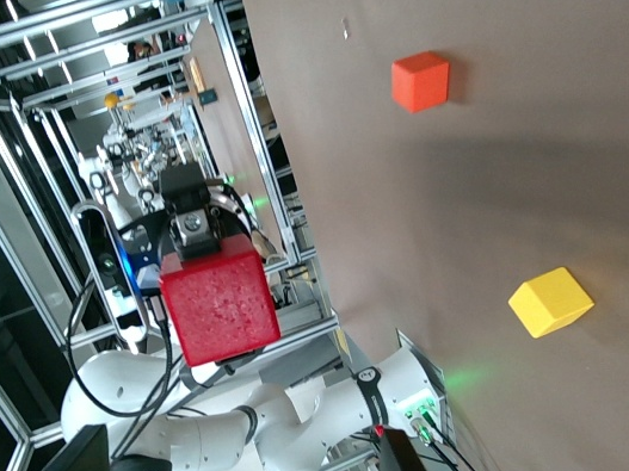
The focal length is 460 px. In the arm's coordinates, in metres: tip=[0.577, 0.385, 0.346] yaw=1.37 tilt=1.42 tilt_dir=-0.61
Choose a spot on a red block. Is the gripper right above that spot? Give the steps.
Red block: at (219, 302)
Spot straight below the gripper: right of the picture
Gap right in the picture ≈ -0.060 m
Gap up in the picture ≈ -0.034 m
Picture right, in the arm's axes = (cos(yaw), sin(yaw)) = (cos(1.37), sin(1.37)) = (0.199, 0.980)
Picture up, in the arm's axes = (-sin(yaw), cos(yaw)) = (-0.980, 0.199)
Move = gap right × picture right + gap up × picture up = -0.060 × (0.199, 0.980) + (-0.034) × (-0.980, 0.199) = (0.021, -0.066) m
Target = tip + move = (0.577, 0.385) + (0.021, -0.066) = (0.598, 0.319) m
Length of the move = √(0.021² + (-0.066)²) = 0.069 m
Lined up (within 0.02 m)? 0.069 ≥ 0.02, so no
